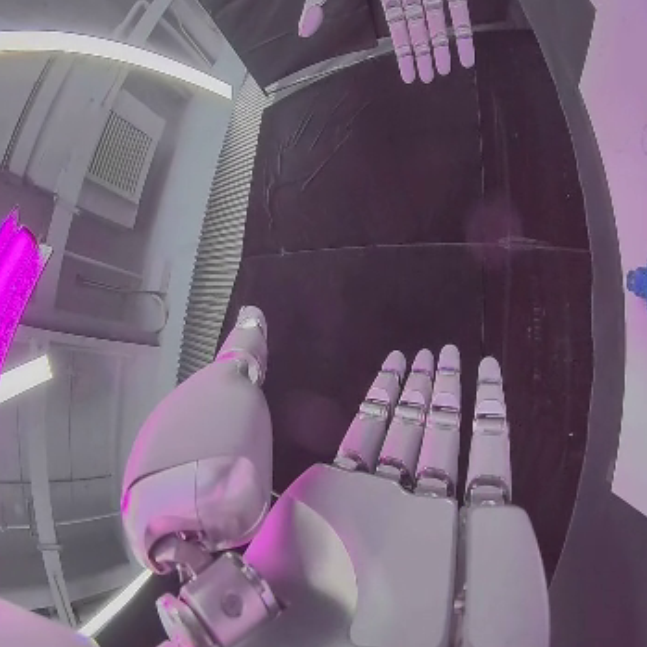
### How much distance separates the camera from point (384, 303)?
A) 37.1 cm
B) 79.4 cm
B

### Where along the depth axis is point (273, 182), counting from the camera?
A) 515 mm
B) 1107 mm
B

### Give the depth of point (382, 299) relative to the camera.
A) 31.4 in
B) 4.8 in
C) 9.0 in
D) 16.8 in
A

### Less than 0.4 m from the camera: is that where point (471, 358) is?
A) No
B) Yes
A

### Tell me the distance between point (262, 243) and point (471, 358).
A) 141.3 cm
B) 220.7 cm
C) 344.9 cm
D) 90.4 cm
D

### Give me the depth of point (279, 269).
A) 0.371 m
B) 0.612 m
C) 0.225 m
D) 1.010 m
D

